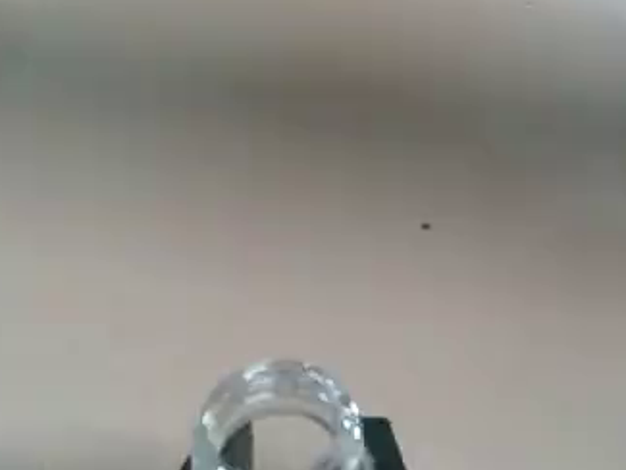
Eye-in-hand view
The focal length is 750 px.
point-to-point distance the point at x=376, y=305–the point at x=216, y=126 (centimetres):
11.8
the point at x=162, y=56-the point at x=255, y=182 closer to camera:
point at x=255, y=182
depth to the point at x=347, y=124 (centimetres):
33.3
